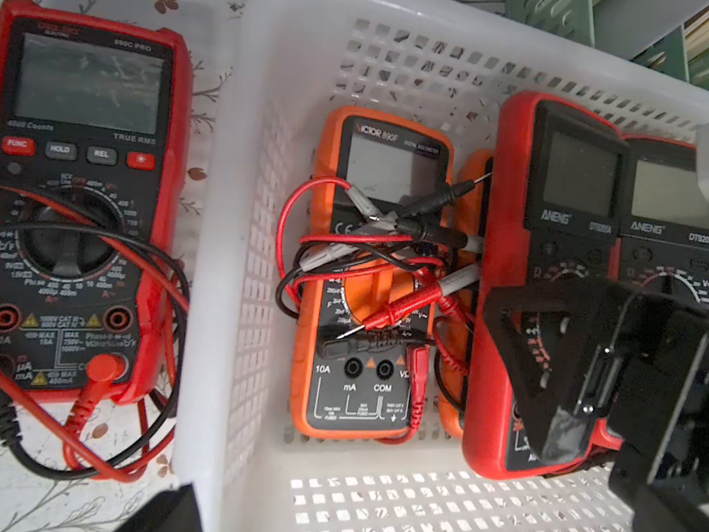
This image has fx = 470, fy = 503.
To look directly at the red-and-black multimeter at (84,105), should a person sharing the camera's viewpoint turn right or left?
Answer:
left
If objects were handed over in order from the top of the image to the bottom, which of the red-booted black ANENG multimeter at (671,246) or the red-and-black multimeter at (84,105) would be handed over first?
Answer:
the red-and-black multimeter
From the camera's view, a person staring at the red-booted black ANENG multimeter at (671,246) hears 'look at the red-and-black multimeter at (84,105)'. Which way do they turn, left or right?
Answer:
left
